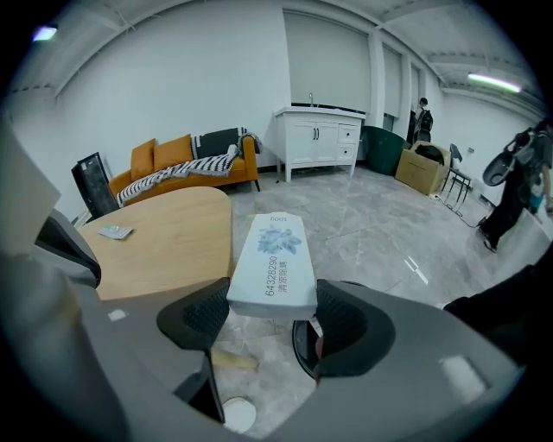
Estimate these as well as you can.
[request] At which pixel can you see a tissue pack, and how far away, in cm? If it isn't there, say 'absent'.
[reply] column 271, row 260, 10.4 cm
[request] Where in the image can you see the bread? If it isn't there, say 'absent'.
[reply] absent
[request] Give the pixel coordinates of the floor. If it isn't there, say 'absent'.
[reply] column 380, row 225
